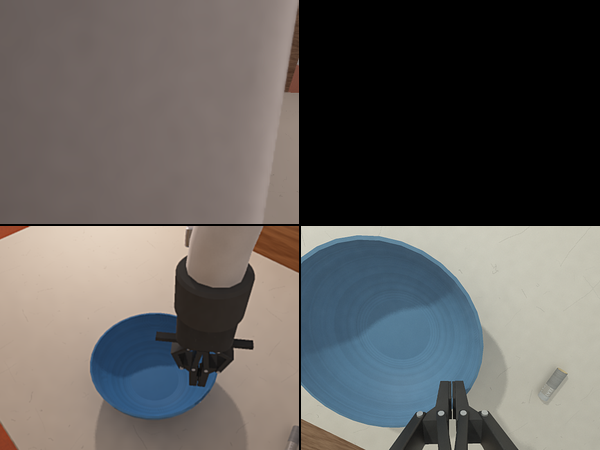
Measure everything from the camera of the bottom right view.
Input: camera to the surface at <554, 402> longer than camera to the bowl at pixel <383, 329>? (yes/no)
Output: yes
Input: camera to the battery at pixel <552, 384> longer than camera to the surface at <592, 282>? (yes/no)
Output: yes
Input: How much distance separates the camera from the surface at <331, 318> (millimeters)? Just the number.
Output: 199
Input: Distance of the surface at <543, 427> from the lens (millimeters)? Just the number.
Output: 286
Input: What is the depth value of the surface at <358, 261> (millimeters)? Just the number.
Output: 165
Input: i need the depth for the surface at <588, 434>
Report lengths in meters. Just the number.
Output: 0.291
